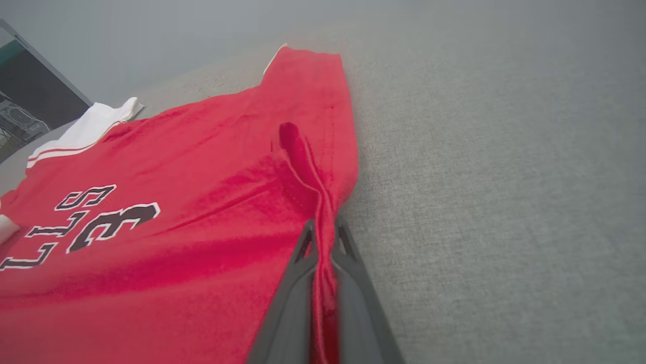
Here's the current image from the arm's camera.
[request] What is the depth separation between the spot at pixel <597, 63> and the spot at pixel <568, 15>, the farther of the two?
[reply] 3.9 centimetres
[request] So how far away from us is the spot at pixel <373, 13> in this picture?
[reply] 29.8 centimetres
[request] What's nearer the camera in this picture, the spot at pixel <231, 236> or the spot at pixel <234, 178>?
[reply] The spot at pixel <231, 236>
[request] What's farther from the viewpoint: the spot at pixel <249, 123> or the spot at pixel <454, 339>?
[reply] The spot at pixel <249, 123>
